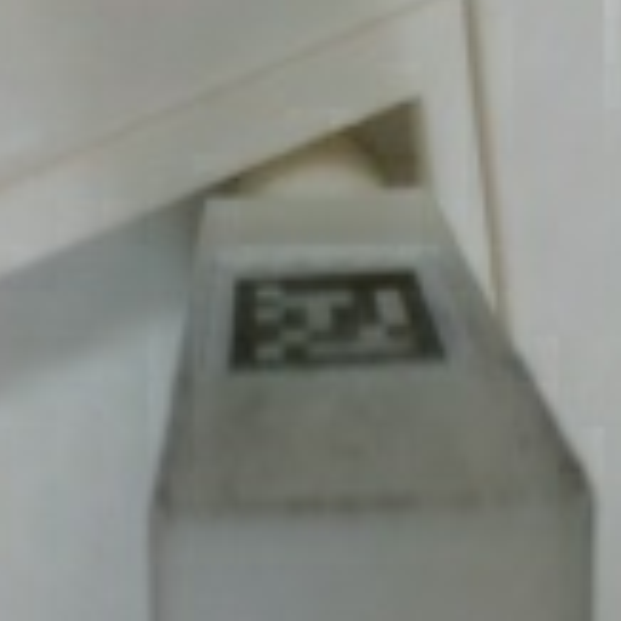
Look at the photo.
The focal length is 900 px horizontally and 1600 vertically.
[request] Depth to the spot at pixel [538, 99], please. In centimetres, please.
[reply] approximately 11.8 centimetres
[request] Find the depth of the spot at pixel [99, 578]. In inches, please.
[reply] approximately 6.1 inches
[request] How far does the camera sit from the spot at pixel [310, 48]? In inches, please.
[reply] approximately 4.6 inches
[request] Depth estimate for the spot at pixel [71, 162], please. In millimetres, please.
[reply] approximately 118 millimetres
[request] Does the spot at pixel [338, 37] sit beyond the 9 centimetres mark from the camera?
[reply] yes
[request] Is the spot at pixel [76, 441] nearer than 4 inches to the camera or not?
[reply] no
